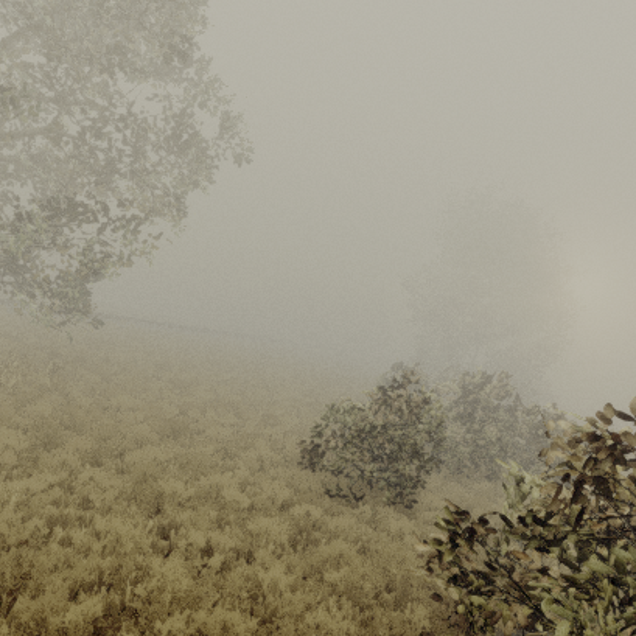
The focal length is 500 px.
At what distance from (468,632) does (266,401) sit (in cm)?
1360

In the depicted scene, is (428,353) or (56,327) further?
(428,353)

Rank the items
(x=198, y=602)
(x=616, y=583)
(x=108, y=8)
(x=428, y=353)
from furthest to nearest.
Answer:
(x=428, y=353), (x=108, y=8), (x=198, y=602), (x=616, y=583)

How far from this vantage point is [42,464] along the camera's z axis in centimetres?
839

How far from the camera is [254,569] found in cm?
699

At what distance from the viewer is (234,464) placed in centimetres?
1151

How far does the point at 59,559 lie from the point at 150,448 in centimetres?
485

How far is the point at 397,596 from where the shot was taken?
283 inches

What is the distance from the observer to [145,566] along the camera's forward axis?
6317 millimetres

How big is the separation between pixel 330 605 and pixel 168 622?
1.93 meters

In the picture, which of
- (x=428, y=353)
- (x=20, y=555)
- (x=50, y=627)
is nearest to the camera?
(x=50, y=627)

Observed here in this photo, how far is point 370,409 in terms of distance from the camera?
11.7 metres

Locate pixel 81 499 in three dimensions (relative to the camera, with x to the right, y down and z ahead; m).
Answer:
(-3.86, 2.98, 8.00)

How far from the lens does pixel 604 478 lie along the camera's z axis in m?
4.09

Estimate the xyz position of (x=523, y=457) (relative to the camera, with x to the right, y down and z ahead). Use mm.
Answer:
(6416, 4428, 15722)

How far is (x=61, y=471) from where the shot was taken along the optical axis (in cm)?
837

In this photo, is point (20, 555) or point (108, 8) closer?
point (20, 555)

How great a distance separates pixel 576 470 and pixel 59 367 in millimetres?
15633

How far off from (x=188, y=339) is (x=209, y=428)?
90.6 feet
